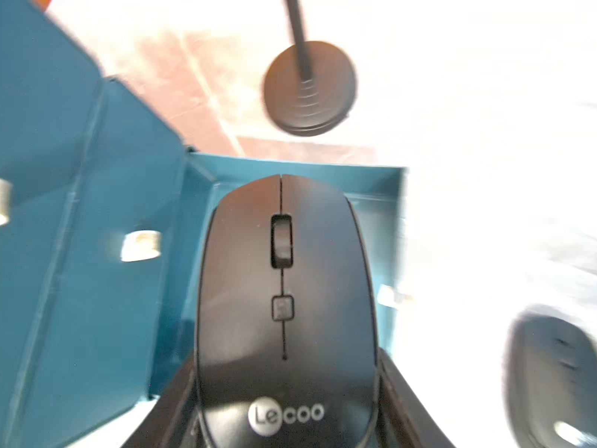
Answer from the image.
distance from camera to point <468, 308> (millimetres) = 217
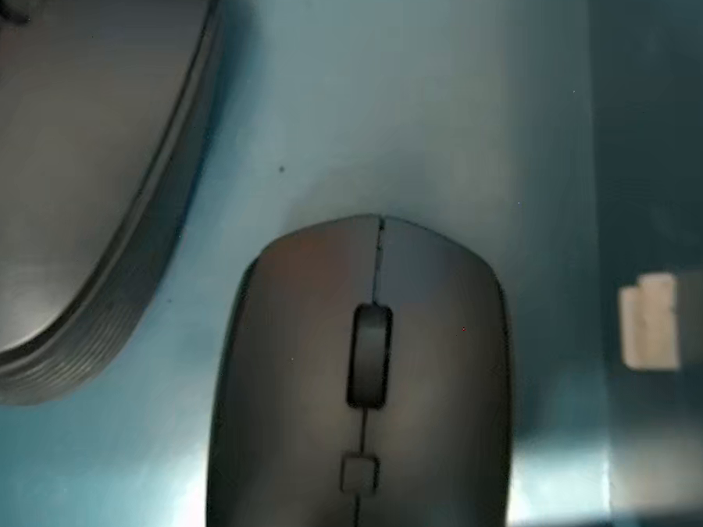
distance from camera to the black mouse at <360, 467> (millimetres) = 89
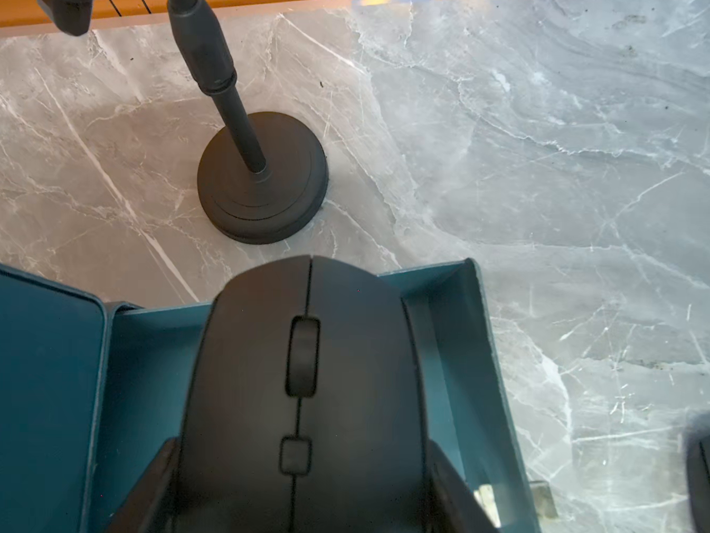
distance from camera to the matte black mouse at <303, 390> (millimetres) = 77
